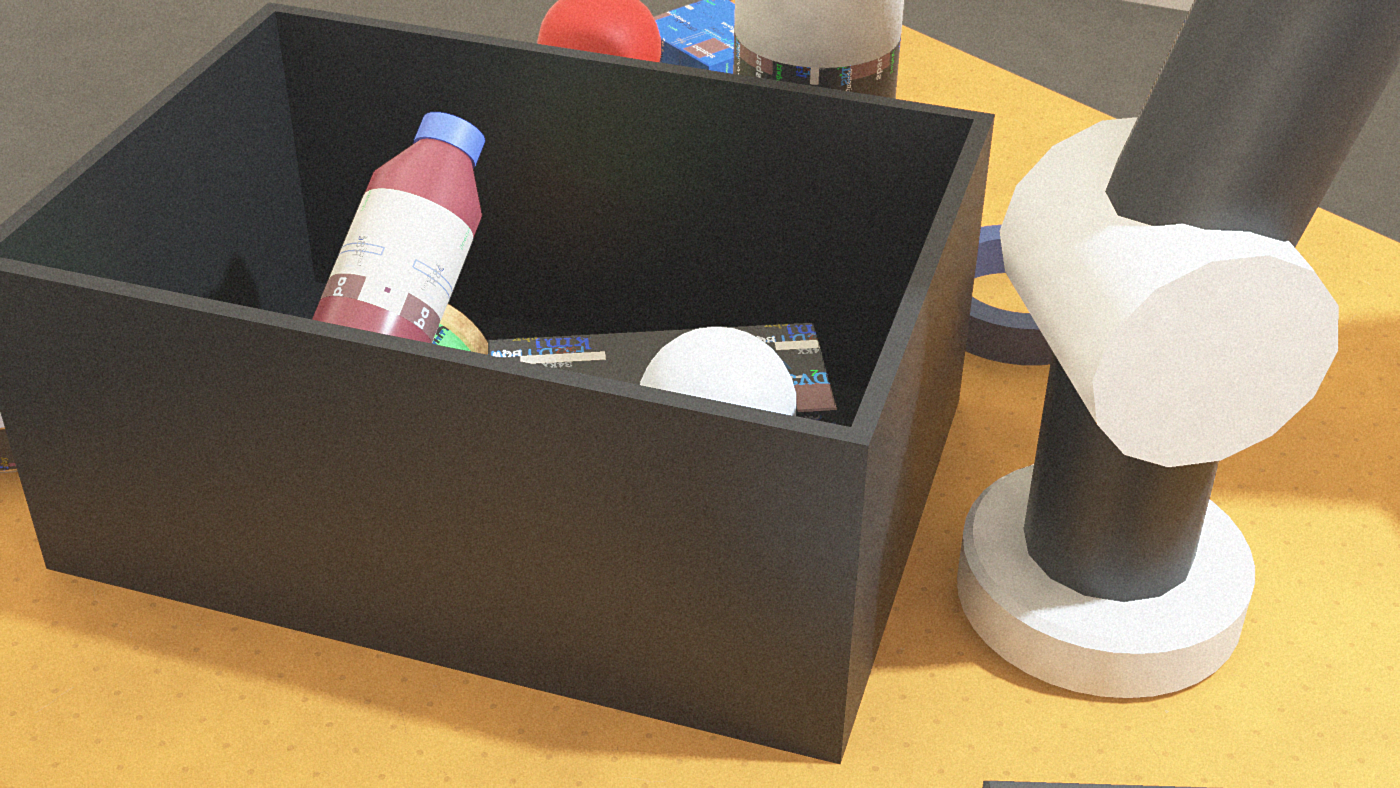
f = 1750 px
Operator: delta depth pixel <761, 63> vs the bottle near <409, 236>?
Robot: That's about 135 mm.
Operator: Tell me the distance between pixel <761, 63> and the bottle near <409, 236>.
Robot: About 231 mm apart.
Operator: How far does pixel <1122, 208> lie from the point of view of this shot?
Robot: The depth is 665 mm.
